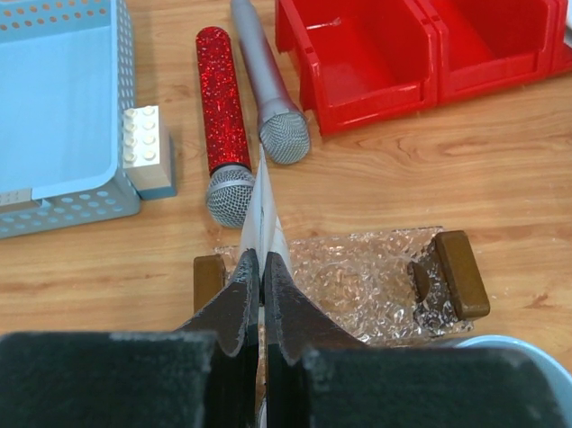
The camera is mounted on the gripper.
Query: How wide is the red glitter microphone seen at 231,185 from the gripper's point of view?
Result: approximately 3.7 cm
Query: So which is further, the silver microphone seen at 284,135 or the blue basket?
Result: the blue basket
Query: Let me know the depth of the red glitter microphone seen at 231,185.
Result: approximately 32.1 cm
